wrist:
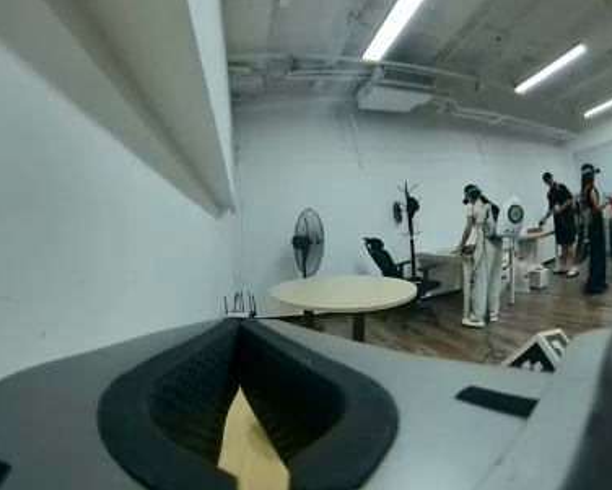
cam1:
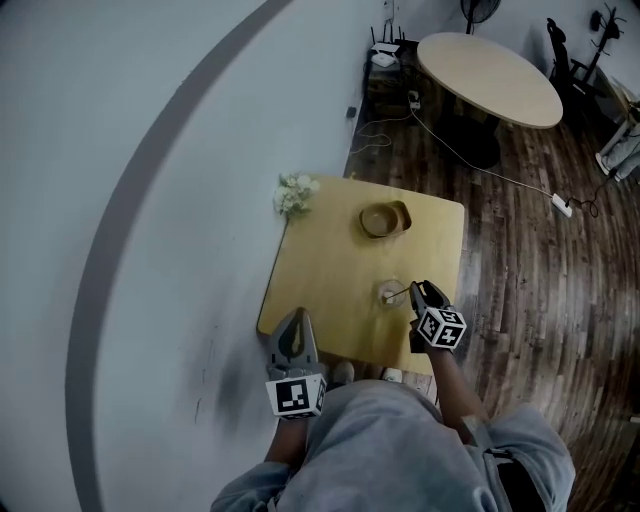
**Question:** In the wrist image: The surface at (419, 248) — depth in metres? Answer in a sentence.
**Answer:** In camera coordinates, the surface at (419, 248) has a depth of 3.73 metres.

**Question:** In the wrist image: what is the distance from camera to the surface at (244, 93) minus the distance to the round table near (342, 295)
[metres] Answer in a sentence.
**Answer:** The front-to-back separation from the round table near (342, 295) back to the surface at (244, 93) is 1.36 metres.

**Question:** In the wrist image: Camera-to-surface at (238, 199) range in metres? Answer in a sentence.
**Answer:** From the lens, the surface at (238, 199) is about 3.17 metres away.

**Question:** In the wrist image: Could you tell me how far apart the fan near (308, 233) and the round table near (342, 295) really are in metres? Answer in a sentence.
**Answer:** Taking depth into account, the fan near (308, 233) and the round table near (342, 295) are 1.53 metres apart.

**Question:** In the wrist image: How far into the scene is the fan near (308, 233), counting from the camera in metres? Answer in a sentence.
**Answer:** Seen from the camera, the fan near (308, 233) lies at a depth of 3.09 metres.

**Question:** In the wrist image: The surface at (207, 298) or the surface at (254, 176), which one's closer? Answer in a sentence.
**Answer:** When the surface at (254, 176) and the surface at (207, 298) are compared by distance to the camera, the closer is the surface at (207, 298).

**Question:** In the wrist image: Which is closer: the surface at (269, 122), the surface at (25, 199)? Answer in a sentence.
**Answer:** Of the two, the surface at (269, 122) and the surface at (25, 199), the one nearest the camera is the surface at (25, 199).

